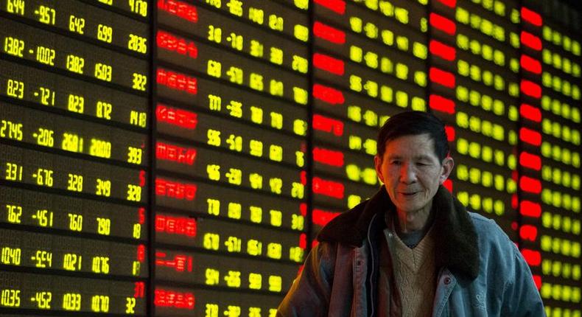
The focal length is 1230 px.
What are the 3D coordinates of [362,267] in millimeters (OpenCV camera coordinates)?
(168, 257, 2904)

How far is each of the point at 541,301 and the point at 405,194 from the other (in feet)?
1.43

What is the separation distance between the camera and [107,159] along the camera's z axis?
6551mm

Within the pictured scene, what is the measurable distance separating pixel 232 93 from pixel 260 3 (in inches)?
27.2

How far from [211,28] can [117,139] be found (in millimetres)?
1087

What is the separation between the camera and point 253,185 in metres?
7.54

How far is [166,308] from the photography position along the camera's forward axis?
271 inches

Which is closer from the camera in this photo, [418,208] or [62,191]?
[418,208]

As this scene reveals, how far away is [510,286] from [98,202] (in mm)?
3892

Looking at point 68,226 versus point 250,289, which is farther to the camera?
point 250,289

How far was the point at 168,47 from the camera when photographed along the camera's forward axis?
7.03m

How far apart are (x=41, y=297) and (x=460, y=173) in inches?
166

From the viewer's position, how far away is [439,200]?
9.73ft

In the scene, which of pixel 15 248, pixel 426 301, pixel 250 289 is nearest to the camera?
pixel 426 301

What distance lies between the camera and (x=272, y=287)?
7.68 m

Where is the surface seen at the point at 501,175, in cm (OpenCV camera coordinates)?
(171, 14, 1001)

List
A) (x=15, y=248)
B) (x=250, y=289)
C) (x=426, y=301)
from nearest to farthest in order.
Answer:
(x=426, y=301) → (x=15, y=248) → (x=250, y=289)

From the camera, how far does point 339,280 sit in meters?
2.94

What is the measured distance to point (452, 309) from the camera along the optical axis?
9.31 ft

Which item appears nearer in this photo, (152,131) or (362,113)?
(152,131)

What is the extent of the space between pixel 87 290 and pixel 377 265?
3742 mm

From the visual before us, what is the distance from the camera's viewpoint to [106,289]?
652 centimetres

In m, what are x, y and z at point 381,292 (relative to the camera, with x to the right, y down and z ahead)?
(0.21, 0.31, 2.88)
